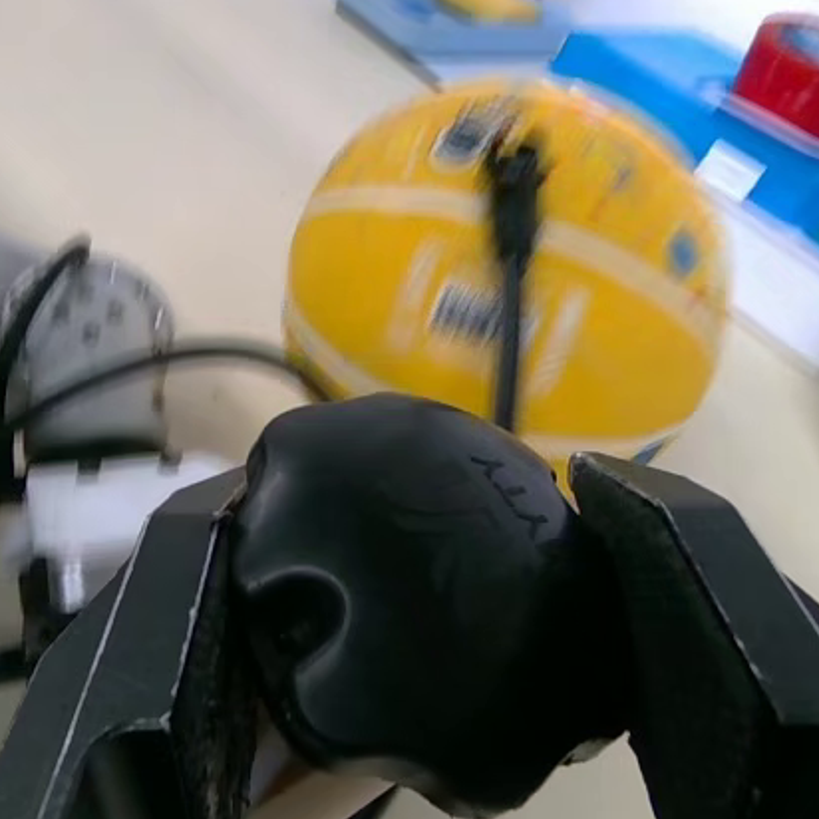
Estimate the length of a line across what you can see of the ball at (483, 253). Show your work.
Real size: about 14.5 cm
Endpoints: (315, 190), (719, 342)
Size in the image = sqrt((719 - 315)^2 + (342 - 190)^2) = 432 px
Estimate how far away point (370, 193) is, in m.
0.25
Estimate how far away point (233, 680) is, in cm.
7.3
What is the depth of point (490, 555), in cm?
7.4
